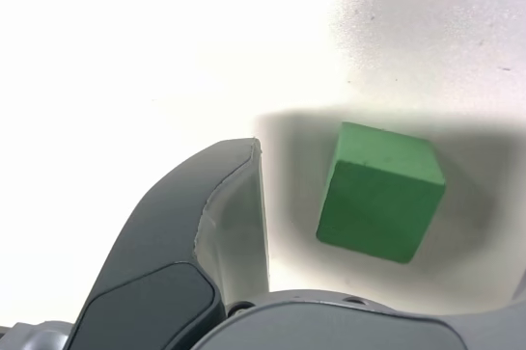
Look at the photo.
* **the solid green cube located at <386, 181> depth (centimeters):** 13.8
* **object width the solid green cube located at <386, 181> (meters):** 0.040
